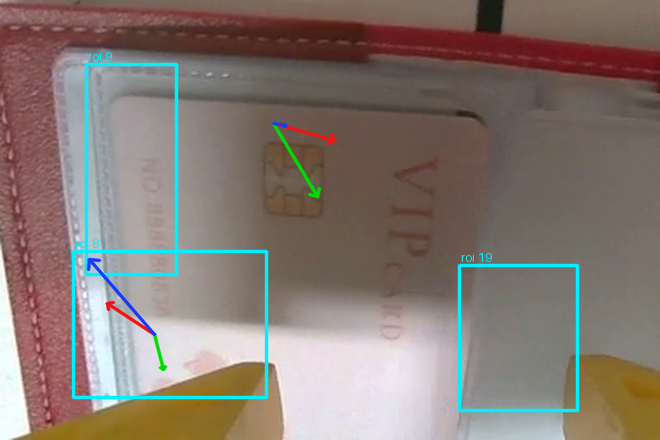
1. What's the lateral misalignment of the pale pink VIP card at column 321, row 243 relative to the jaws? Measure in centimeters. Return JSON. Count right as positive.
{"right_cm": -1.5}
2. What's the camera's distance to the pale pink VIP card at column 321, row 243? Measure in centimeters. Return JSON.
{"estimate_cm": 10.7}
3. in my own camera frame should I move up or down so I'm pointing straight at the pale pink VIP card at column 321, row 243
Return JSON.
{"estimate": "up"}
